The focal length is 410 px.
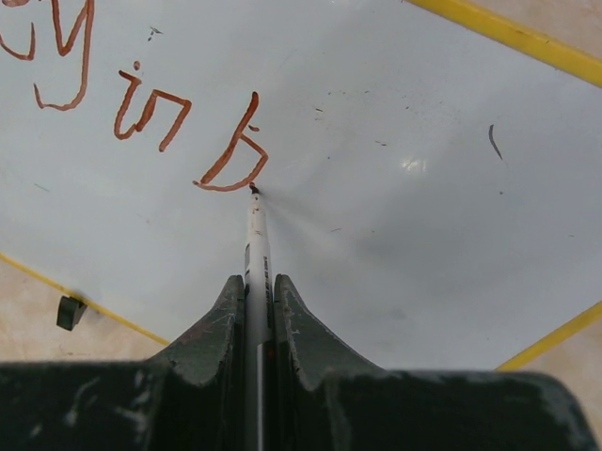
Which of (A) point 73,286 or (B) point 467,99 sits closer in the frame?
(B) point 467,99

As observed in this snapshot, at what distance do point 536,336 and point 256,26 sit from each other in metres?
0.179

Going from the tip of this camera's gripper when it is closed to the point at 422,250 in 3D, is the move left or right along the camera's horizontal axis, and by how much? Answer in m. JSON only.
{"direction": "right", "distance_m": 0.066}

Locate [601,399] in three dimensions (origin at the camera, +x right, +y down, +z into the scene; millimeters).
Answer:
(242, 141, 339)

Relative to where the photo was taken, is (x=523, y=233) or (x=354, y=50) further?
(x=523, y=233)

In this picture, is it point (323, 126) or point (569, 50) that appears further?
point (323, 126)

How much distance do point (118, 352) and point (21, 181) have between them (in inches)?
6.51

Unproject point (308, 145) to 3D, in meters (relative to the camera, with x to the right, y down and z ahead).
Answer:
(0.003, -0.033, 0.166)

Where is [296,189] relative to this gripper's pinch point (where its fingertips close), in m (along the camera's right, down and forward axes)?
(0.011, -0.038, 0.032)

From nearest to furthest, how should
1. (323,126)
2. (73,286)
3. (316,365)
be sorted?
(316,365)
(323,126)
(73,286)

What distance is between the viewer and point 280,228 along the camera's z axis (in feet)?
0.648

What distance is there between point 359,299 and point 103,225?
158 millimetres

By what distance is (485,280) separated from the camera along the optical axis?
180mm

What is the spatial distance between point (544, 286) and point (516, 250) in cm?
2.2

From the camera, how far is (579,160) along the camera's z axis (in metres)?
0.139

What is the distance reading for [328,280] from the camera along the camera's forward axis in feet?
0.684

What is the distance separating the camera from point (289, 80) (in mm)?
152

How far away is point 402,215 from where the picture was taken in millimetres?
173

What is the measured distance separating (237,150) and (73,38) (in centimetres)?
8.5

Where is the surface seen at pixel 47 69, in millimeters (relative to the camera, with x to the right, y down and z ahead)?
(-118, -73, 182)

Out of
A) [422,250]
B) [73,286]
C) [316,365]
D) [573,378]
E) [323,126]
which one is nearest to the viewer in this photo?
[316,365]

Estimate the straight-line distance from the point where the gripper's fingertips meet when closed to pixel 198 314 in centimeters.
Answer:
13.6

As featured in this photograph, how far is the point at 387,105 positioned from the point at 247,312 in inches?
3.48

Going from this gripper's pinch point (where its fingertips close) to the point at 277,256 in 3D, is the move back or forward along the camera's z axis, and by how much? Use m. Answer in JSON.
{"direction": "forward", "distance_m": 0.061}

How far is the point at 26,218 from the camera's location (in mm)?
262

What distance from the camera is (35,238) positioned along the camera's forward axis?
0.897 ft

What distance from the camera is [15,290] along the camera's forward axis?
0.335m
